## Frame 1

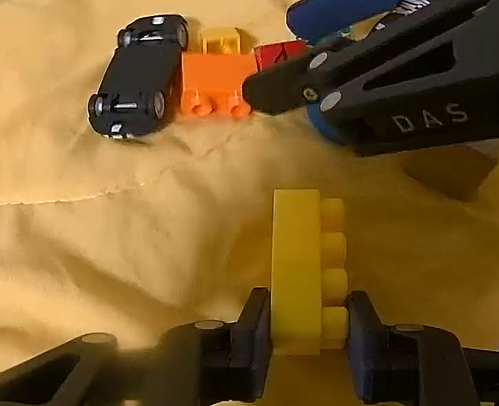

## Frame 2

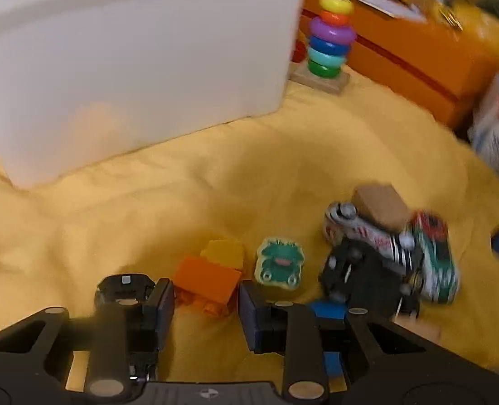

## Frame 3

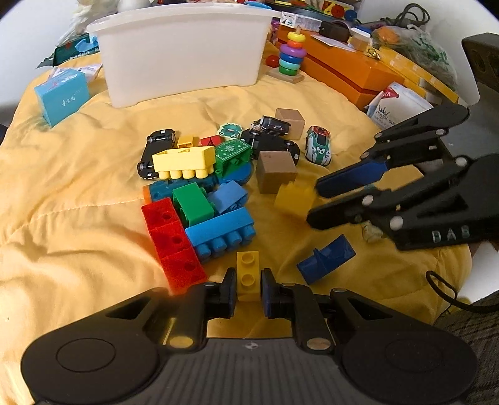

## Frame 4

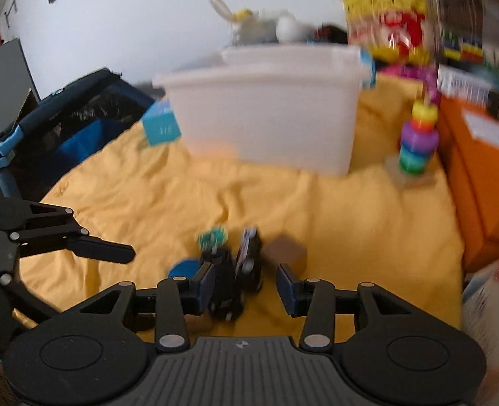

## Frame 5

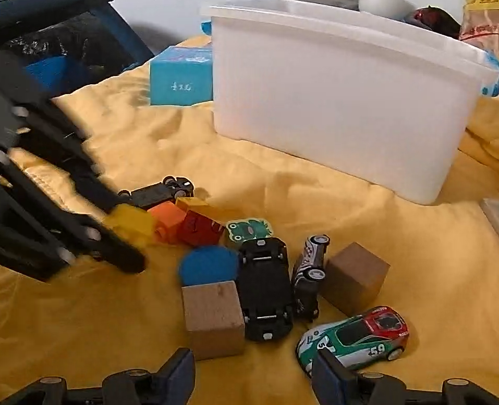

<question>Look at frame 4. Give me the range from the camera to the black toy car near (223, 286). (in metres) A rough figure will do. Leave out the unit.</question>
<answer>0.18</answer>
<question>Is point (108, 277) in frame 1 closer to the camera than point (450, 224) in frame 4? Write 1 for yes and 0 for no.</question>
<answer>1</answer>
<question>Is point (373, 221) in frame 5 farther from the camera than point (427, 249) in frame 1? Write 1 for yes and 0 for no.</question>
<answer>1</answer>
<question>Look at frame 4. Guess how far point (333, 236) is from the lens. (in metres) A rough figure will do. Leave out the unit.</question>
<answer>0.21</answer>
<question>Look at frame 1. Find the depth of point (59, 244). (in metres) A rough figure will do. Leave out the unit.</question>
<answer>0.16</answer>
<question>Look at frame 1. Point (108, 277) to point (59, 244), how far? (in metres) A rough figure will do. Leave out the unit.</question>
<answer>0.02</answer>
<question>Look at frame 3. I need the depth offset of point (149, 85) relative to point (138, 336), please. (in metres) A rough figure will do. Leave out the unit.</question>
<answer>0.19</answer>
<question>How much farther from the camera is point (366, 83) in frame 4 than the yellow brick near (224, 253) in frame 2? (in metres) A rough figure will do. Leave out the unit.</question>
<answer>0.05</answer>
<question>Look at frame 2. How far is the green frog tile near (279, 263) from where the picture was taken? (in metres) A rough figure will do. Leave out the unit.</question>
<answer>0.16</answer>
